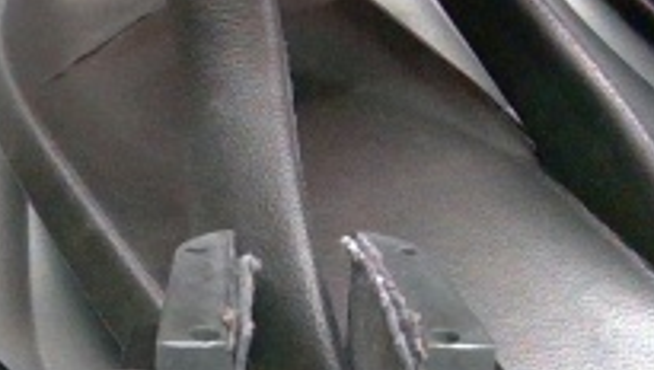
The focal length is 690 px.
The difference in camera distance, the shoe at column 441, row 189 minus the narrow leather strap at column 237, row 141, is 6.7cm.
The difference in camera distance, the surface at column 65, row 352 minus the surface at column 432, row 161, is -6.8cm.
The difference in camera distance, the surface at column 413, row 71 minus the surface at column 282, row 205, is 11.6cm.
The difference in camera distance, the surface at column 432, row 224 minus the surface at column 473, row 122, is -3.5cm.
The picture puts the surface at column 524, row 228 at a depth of 21.0cm.
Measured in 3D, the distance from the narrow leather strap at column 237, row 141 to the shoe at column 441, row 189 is 8.6cm.
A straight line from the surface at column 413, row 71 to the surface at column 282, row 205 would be 12.8cm long.
